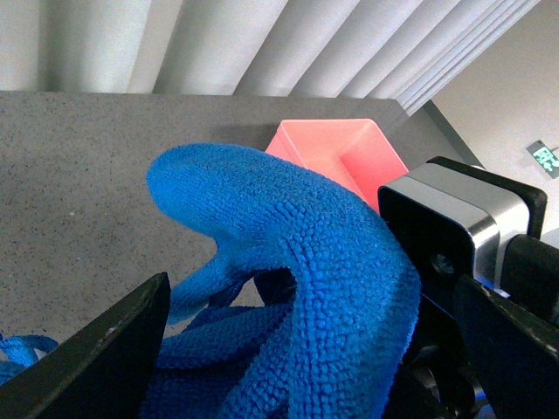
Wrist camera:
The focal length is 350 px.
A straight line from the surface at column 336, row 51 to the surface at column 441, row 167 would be 0.635 meters long.
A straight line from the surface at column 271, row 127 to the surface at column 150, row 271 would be 0.377 meters long.
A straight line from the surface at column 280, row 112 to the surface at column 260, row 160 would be 0.620 meters long.
